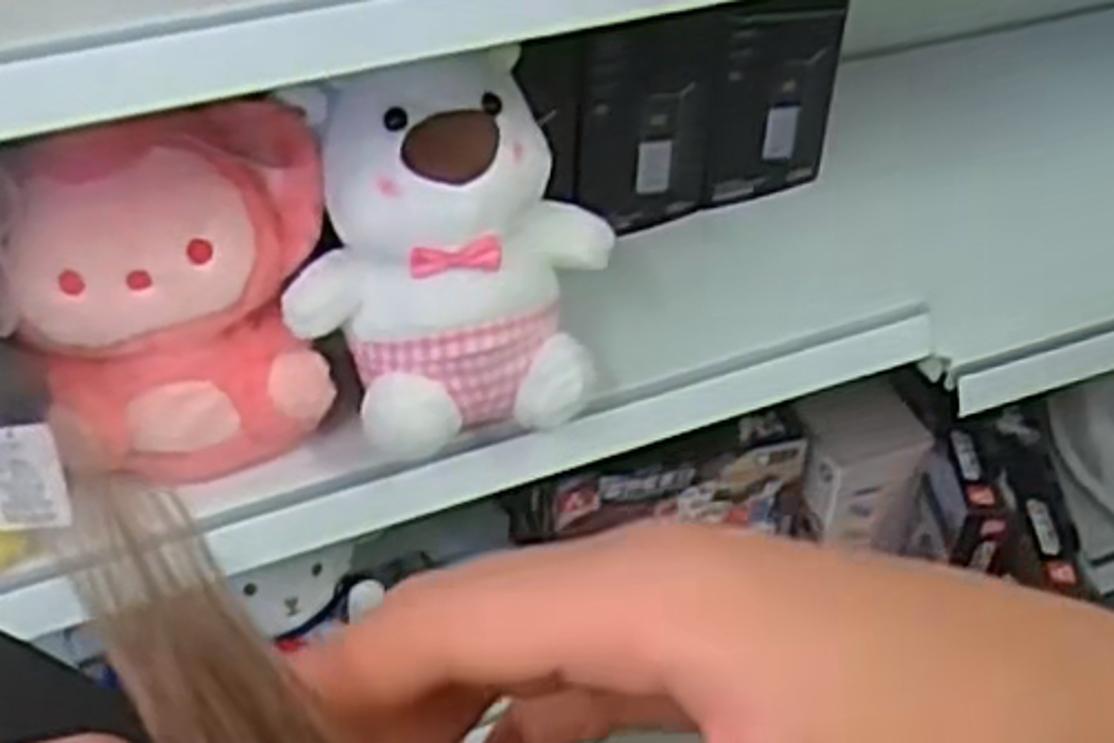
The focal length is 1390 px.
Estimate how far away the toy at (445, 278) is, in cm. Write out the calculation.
Opposite edges: (425, 60), (425, 458)
Real span: about 22.0 cm
Span in pixels = 458 - 60 = 398 px
Depth = focal length * real span / span in pixels = 1390 * 22.0 / 398 = 76.8 cm
